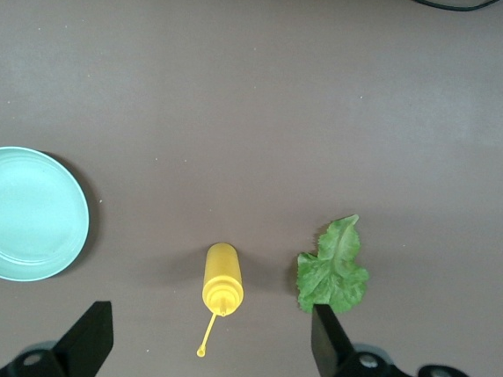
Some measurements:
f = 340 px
The along-axis distance from the fingertips to the yellow squeeze bottle at [222, 289] works out to 0.215 meters.
Compared with the jaws, the green lettuce leaf at [332, 280] is off to the right.
In the pointing direction, the distance still to close between the jaws and the green lettuce leaf at [332, 280] is 0.358 meters.
